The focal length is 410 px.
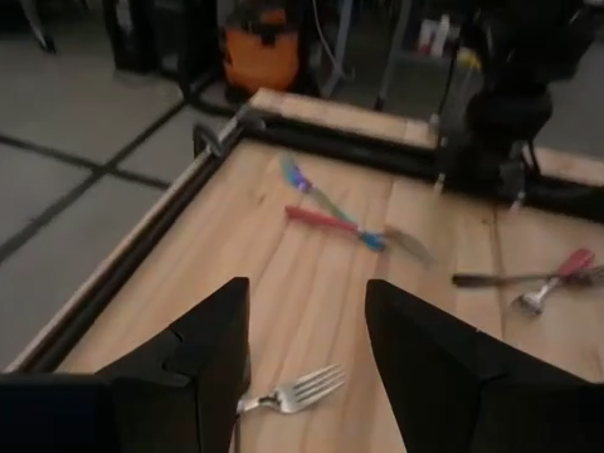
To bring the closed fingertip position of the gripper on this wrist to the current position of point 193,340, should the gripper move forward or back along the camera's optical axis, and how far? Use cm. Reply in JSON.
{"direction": "back", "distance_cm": 4.1}

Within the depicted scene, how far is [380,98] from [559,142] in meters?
1.016

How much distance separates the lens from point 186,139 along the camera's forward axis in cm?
215.3

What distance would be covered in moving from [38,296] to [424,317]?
1.584m

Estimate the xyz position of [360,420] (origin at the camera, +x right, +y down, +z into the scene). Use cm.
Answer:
(4.9, 16.4, 34.4)

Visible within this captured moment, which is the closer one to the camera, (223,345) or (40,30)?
(223,345)

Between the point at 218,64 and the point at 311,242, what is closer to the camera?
the point at 311,242

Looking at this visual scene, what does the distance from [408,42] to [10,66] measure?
2627 millimetres

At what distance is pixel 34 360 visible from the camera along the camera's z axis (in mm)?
332

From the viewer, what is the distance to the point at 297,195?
561 mm

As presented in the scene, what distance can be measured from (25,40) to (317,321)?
361.5 centimetres

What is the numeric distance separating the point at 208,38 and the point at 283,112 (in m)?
2.212

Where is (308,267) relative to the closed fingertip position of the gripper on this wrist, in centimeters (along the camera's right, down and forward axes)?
(0.3, 2.7, 35.6)

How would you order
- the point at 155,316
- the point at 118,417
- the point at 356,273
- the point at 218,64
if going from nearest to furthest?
1. the point at 118,417
2. the point at 155,316
3. the point at 356,273
4. the point at 218,64

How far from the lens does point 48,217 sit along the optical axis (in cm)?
162.9

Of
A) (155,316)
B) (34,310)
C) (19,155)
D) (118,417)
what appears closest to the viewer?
(118,417)

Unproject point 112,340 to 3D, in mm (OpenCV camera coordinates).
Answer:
(-179, 107, 372)

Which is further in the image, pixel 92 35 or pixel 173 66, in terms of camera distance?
pixel 92 35

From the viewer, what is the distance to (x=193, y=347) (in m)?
0.066

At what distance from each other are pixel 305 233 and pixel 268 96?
14.66 inches

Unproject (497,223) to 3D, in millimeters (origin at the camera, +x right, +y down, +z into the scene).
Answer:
(260, -4, 558)

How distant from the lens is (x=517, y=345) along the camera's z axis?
0.417 m

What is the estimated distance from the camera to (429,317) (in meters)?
0.082

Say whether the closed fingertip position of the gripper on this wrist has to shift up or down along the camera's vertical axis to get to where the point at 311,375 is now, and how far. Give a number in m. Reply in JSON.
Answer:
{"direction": "down", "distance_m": 0.115}

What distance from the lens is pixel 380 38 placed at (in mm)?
3474

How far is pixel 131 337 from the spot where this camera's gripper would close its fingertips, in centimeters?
32.5

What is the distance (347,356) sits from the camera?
1.271 ft
